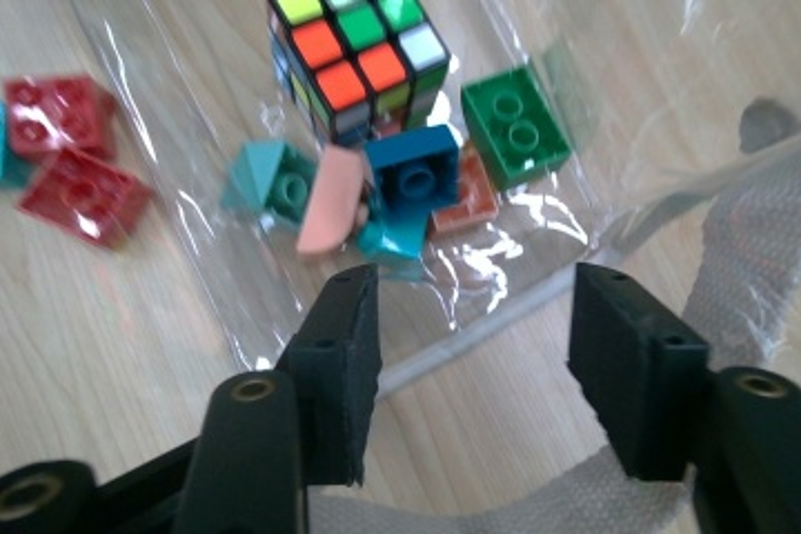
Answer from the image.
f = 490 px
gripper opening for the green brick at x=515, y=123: 1.4 in
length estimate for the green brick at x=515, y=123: 2.0 in
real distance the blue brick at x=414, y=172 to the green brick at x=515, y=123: 2.0 in
